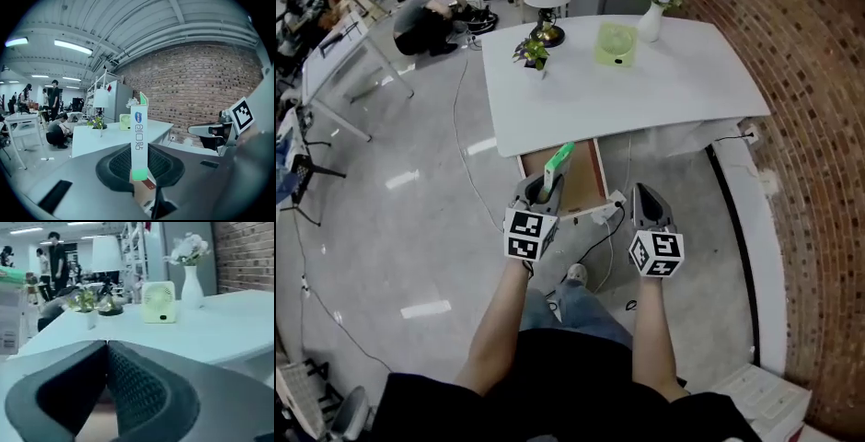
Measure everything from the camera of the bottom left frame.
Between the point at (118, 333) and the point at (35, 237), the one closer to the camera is the point at (118, 333).
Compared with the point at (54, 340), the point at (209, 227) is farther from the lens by 0.73 m.
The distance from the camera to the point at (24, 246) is 3.43 m.
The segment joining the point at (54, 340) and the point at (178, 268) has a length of 1.18 m.
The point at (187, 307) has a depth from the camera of 0.79 m.
